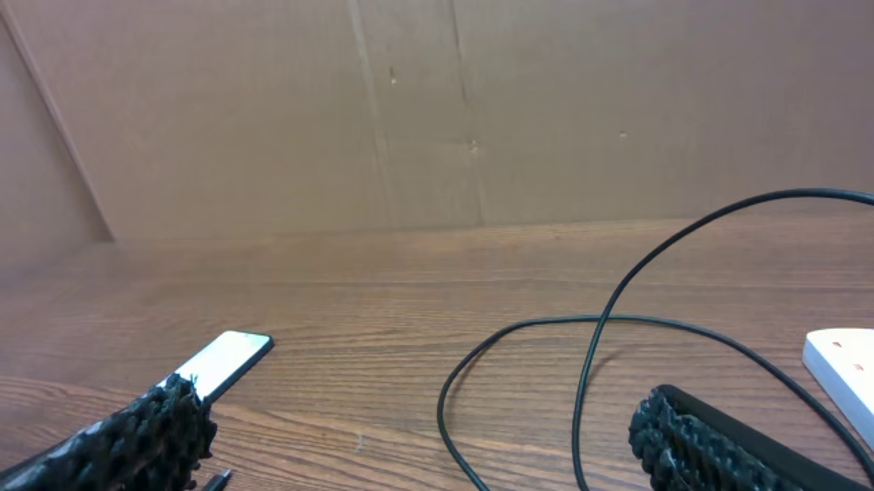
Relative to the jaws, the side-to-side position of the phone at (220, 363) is 21.5cm left.
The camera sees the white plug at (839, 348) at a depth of 29.1cm.
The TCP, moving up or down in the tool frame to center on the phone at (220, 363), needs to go 22.2cm down.
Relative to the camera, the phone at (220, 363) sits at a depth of 44.2cm.
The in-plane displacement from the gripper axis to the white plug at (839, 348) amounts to 26.8cm right and 11.3cm down.
